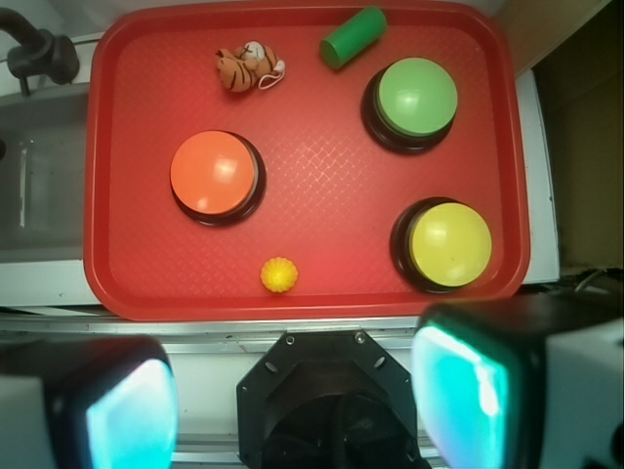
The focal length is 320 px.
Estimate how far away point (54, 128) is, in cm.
30.2
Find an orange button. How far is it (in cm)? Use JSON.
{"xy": [213, 173], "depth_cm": 27.3}
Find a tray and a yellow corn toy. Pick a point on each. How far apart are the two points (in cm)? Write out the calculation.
Tray: pixel (322, 187), depth ~ 30.3 cm
Yellow corn toy: pixel (280, 275), depth ~ 28.2 cm
Difference across the image ~ 8.9 cm
Depth difference = 30.3 - 28.2 = 2.1 cm
Straight-line distance = sqrt(difference across the image**2 + depth difference**2) = sqrt(8.9**2 + 2.1**2) = 9.1 cm
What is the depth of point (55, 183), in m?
0.299
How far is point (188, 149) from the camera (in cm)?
27.6
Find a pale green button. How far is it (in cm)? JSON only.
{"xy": [417, 96], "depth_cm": 27.4}
